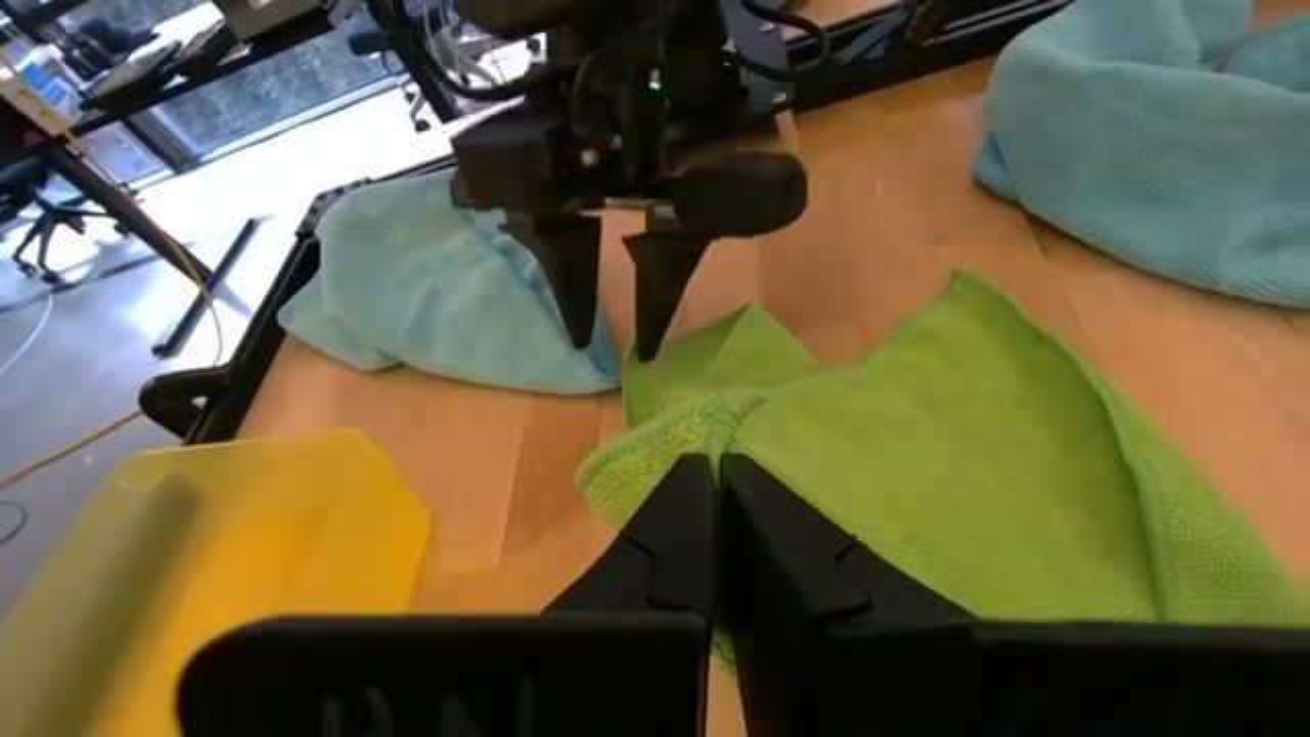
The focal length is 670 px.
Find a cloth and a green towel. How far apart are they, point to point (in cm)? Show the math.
Cloth: pixel (1149, 103), depth: about 27.7 cm
Green towel: pixel (963, 443), depth: about 27.3 cm
Gap in the image plane: about 16.5 cm
Depth gap = 27.7 - 27.3 = 0.4 cm
Distance = sqrt(gap in the image plane^2 + depth gap^2) = sqrt(16.5^2 + 0.4^2) = 16.5 cm
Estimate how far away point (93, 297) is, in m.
3.019
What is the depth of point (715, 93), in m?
0.455
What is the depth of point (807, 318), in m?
0.350
